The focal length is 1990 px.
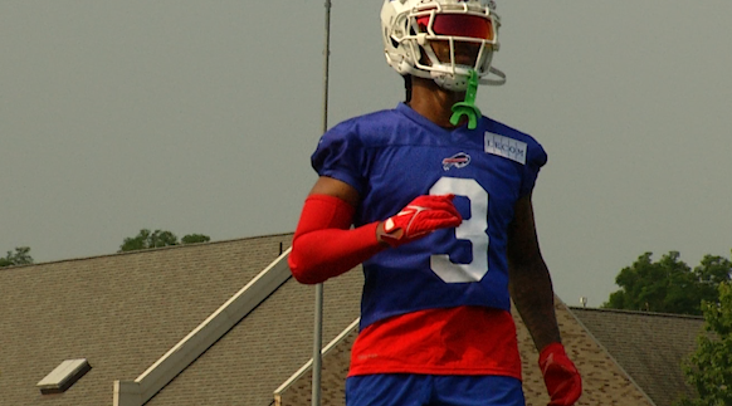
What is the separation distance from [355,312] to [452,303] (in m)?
44.6

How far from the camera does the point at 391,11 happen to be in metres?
6.51

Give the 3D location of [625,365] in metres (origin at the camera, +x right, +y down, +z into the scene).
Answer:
(7.58, 4.73, 58.31)

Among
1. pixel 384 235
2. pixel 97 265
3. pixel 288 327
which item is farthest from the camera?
pixel 97 265

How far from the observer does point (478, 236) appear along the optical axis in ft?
20.7

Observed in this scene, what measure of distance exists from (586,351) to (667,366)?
753 centimetres

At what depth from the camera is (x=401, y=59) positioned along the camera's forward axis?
6486mm

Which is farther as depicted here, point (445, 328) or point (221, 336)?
point (221, 336)

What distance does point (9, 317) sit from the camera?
62714 millimetres

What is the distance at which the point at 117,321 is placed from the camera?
59.0m

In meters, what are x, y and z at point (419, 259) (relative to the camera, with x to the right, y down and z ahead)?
(0.17, 0.18, 6.23)

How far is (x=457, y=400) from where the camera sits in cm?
617

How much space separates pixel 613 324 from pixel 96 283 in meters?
16.2

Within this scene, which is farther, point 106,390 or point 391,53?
point 106,390

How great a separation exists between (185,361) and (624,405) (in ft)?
38.9

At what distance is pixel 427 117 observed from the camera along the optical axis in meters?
6.46

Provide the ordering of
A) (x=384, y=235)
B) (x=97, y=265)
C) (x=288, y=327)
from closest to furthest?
1. (x=384, y=235)
2. (x=288, y=327)
3. (x=97, y=265)

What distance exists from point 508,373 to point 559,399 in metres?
0.45

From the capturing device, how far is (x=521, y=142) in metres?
6.59

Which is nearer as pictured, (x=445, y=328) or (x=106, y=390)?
(x=445, y=328)

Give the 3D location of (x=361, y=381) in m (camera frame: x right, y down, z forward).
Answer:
(-0.01, 0.57, 6.34)

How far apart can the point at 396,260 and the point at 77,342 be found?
53489 mm

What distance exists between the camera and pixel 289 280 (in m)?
56.6
